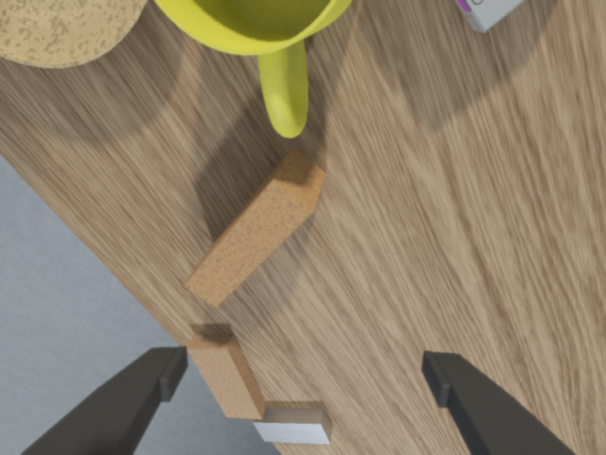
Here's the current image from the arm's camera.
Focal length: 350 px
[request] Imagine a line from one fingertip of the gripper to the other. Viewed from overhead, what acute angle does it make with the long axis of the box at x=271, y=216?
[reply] about 52°
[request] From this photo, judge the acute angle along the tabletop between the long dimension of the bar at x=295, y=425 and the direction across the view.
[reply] about 18°
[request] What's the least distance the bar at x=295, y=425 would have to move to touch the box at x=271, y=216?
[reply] about 7 inches
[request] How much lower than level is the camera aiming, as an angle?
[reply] about 55°
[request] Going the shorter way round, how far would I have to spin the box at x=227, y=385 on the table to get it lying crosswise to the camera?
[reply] about 77°
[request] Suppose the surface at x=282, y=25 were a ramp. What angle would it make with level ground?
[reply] about 0°
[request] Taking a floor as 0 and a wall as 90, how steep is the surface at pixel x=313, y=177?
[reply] about 90°
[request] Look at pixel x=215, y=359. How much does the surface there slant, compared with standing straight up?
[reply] about 90°
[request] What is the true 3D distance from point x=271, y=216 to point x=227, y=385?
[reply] about 8 inches
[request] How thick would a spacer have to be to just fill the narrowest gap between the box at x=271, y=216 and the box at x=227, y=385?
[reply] about 3 inches
